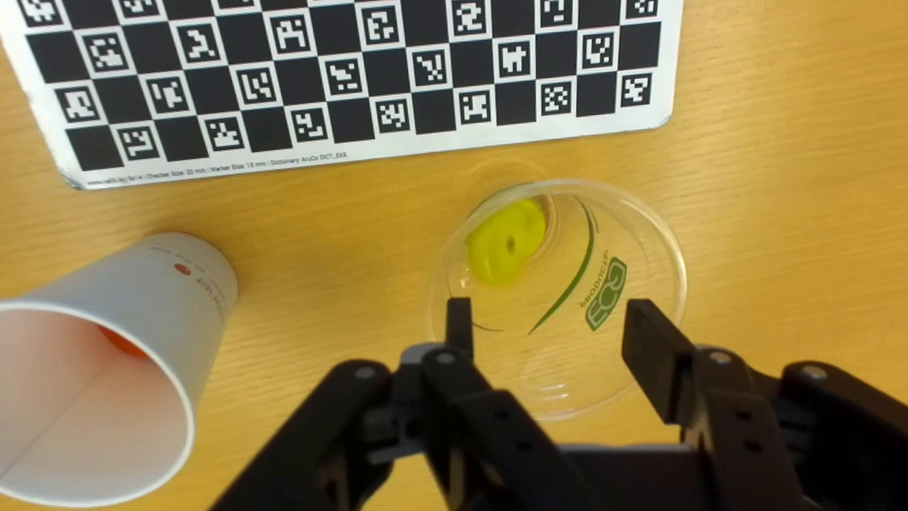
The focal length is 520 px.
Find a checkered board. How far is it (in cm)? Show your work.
Pixel: (355, 121)
Opposite edges: (27, 94), (673, 94)
Size in pixels = 673 - 27 = 646 px
Physical size ~ 30.0 cm
Depth = focal length * physical size / size in pixels = 520 * 30.0 / 646 = 24.1 cm
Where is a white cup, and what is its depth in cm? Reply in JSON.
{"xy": [192, 306], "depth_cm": 22.1}
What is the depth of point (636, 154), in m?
0.278
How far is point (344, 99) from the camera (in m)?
0.245
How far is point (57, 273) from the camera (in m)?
0.275
